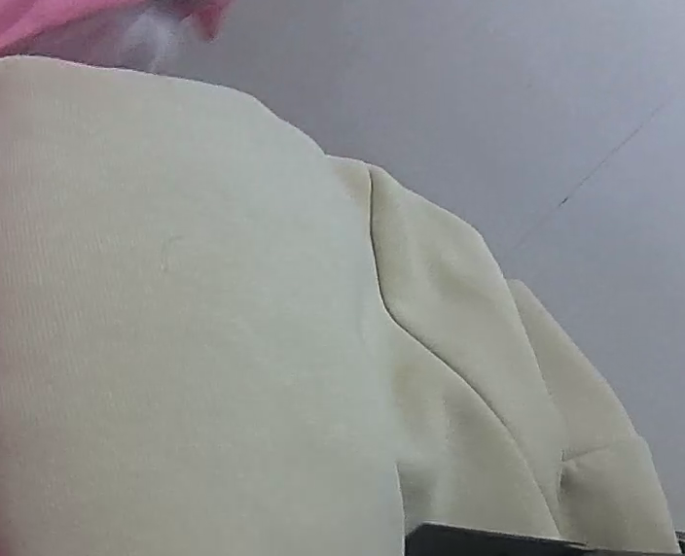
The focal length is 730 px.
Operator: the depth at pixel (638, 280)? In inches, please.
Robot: It's about 48.5 inches away.
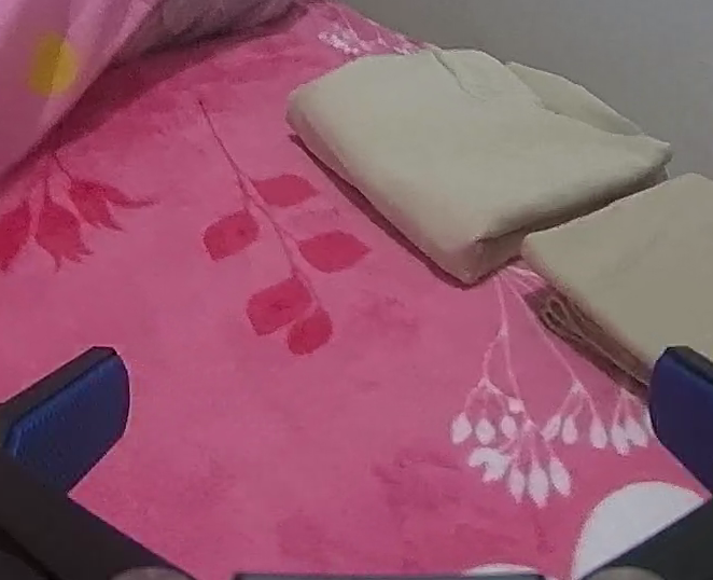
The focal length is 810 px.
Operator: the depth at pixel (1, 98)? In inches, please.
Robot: It's about 21.4 inches away.
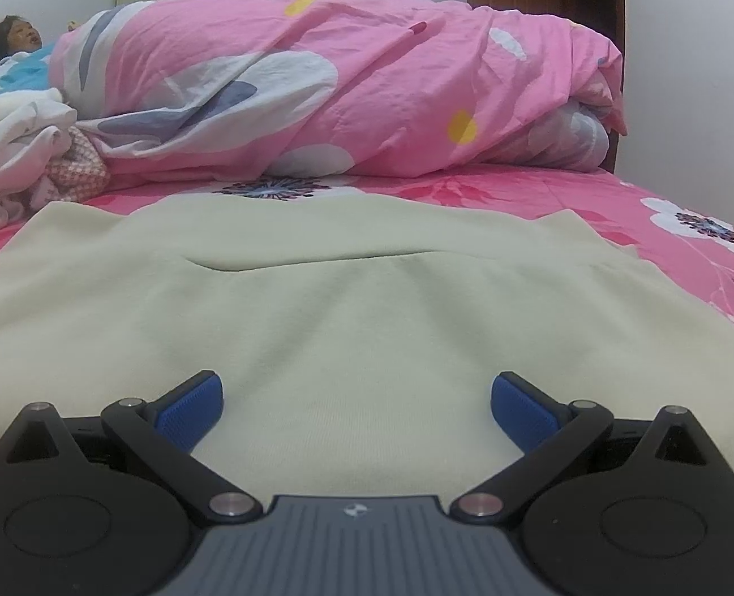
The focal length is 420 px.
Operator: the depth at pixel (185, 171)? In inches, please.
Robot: It's about 19.7 inches away.
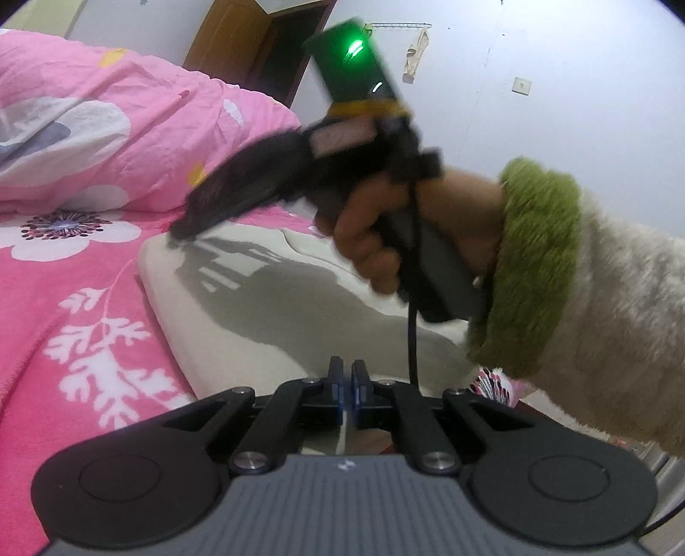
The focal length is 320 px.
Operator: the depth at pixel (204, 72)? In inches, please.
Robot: It's about 66.9 inches away.
